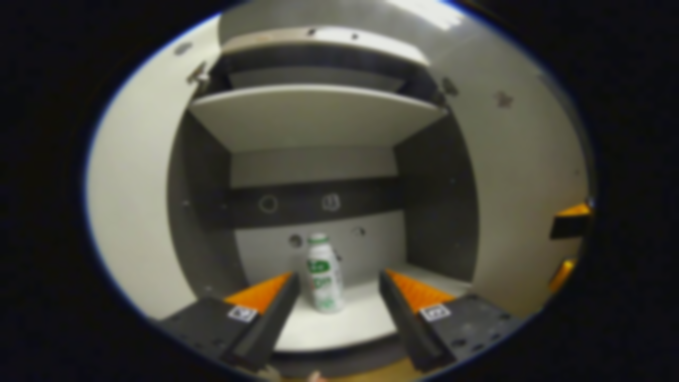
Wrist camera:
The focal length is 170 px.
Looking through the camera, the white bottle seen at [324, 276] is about 28 centimetres away.
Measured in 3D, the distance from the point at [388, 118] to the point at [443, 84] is 18 centimetres.
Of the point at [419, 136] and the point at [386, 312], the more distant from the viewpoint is the point at [419, 136].
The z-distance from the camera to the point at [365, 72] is 34 centimetres.
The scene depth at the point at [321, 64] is 29 centimetres.
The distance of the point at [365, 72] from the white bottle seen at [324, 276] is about 55 centimetres.
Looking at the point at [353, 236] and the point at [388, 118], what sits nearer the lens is the point at [388, 118].
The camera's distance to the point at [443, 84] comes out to 25 centimetres.
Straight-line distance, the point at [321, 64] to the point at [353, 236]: 52 centimetres.
